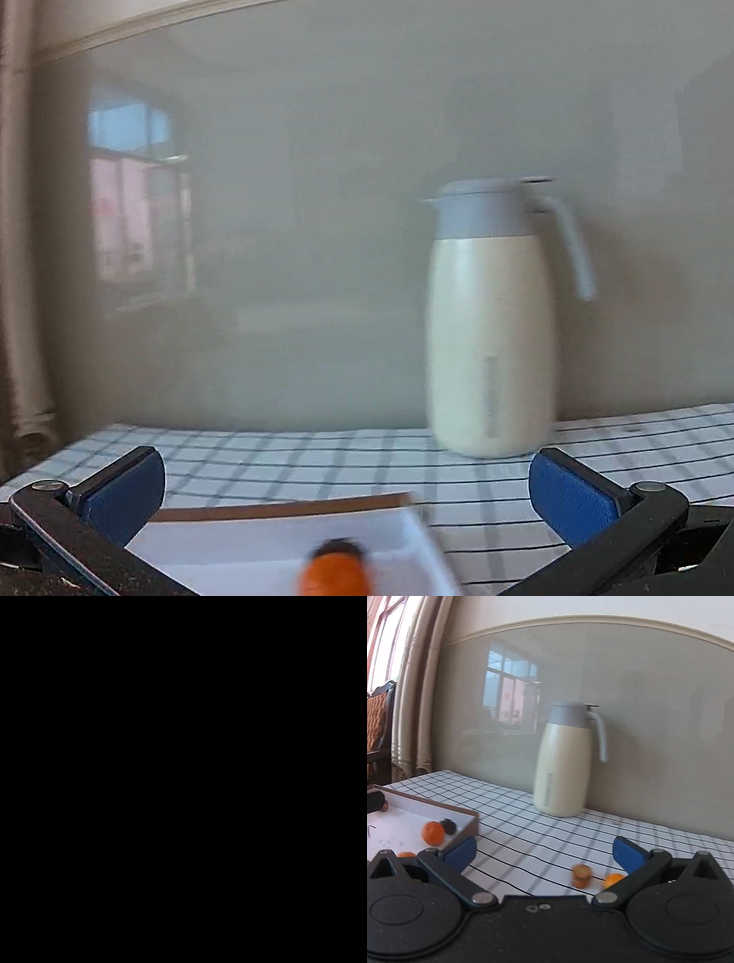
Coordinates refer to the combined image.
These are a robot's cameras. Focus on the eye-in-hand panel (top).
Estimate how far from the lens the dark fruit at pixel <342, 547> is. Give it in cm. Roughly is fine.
33 cm

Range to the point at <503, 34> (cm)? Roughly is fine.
62 cm

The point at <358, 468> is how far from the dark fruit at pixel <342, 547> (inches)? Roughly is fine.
8 in

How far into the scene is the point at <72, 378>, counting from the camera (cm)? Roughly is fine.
72 cm

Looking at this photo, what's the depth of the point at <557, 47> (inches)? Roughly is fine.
24 in

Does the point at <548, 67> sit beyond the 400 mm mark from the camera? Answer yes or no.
Yes

